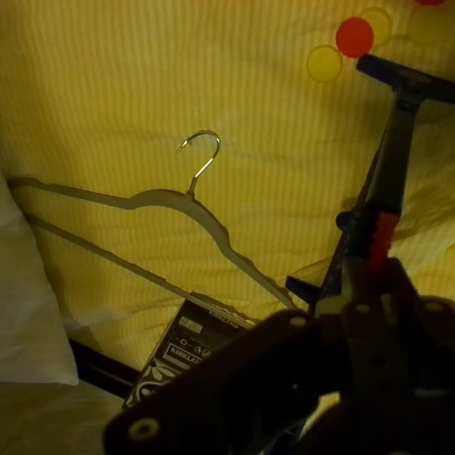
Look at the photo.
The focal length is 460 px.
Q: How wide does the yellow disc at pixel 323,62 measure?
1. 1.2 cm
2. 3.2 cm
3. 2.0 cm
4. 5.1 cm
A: 2.
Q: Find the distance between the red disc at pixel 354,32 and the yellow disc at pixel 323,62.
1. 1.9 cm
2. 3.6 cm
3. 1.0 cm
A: 2.
